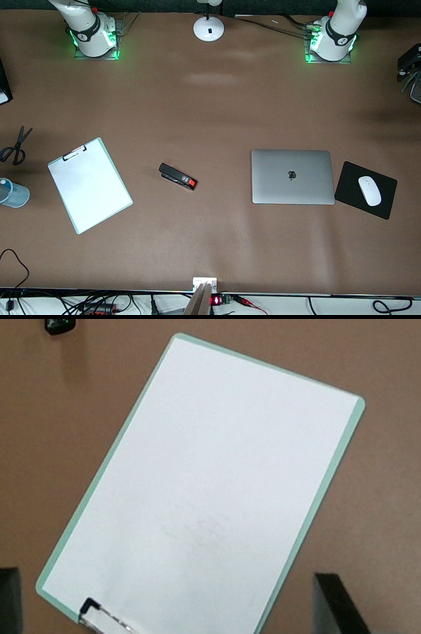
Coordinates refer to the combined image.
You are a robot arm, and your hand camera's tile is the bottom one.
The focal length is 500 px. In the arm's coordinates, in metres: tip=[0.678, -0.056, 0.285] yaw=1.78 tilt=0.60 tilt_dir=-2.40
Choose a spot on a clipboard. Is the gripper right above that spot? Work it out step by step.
Clipboard: pixel (201, 510)
Where the gripper would land: (304, 596)
Offset right in the image ~ -0.089 m
Offset up in the image ~ 0.079 m
Image right, in the arm's axes = (cos(yaw), sin(yaw)) = (cos(1.78), sin(1.78)) = (-0.208, 0.978)
Image up, in the arm's axes = (-sin(yaw), cos(yaw)) = (-0.978, -0.208)
Move = offset right * image right + offset up * image up = -0.089 * (-0.208, 0.978) + 0.079 * (-0.978, -0.208) = (-0.059, -0.103) m
Target = tip + move = (0.678, -0.056) + (-0.059, -0.103) = (0.619, -0.159) m
Distance to move = sqrt((-0.059)**2 + (-0.103)**2) = 0.119 m
Lined up (within 0.02 m)? 0.119 >= 0.02, so no
